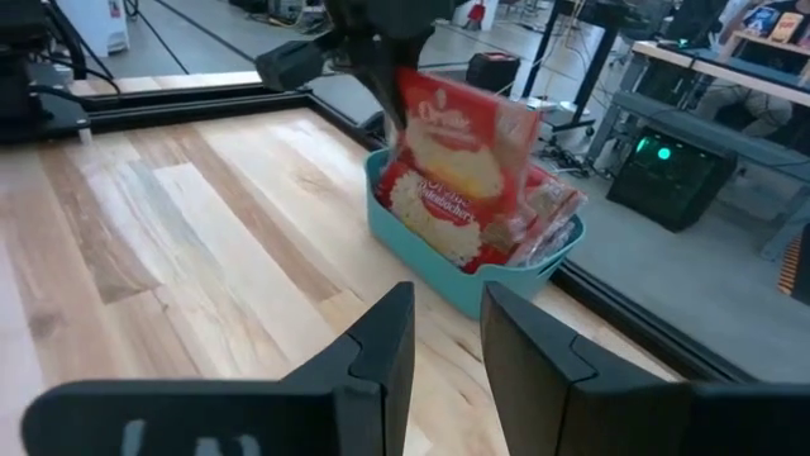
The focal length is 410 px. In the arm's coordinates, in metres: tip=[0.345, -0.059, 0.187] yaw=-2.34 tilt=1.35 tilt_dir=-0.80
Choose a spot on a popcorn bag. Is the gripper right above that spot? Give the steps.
Popcorn bag: at (451, 184)
Going straight down, the gripper lands: below the image
Error right in the image: about 0.035 m
Error up in the image: about 0.231 m
Image right, in the arm's axes = (cos(yaw), sin(yaw)) = (cos(-2.34), sin(-2.34)) = (-0.696, -0.718)
Image up, in the arm's axes = (-sin(yaw), cos(yaw)) = (0.718, -0.696)
Move = error right * image right + error up * image up = 0.035 * (-0.696, -0.718) + 0.231 * (0.718, -0.696) = (0.141, -0.186) m
Target = tip + move = (0.345, -0.059) + (0.141, -0.186) = (0.486, -0.245) m
Length of the move = sqrt(0.141^2 + (-0.186)^2) = 0.233 m
Lined up (within 0.02 m)? 0.233 >= 0.02, so no
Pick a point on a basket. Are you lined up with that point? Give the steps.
Basket: at (457, 285)
Going straight down, the gripper lands: below the image
Error right in the image: about 0.054 m
Error up in the image: about 0.193 m
Image right, in the arm's axes = (cos(yaw), sin(yaw)) = (cos(-2.34), sin(-2.34)) = (-0.696, -0.718)
Image up, in the arm's axes = (-sin(yaw), cos(yaw)) = (0.718, -0.696)
Move = error right * image right + error up * image up = 0.054 * (-0.696, -0.718) + 0.193 * (0.718, -0.696) = (0.101, -0.173) m
Target = tip + move = (0.345, -0.059) + (0.101, -0.173) = (0.446, -0.232) m
Length of the move = sqrt(0.101^2 + (-0.173)^2) = 0.200 m
Lined up (within 0.02 m)? 0.200 >= 0.02, so no
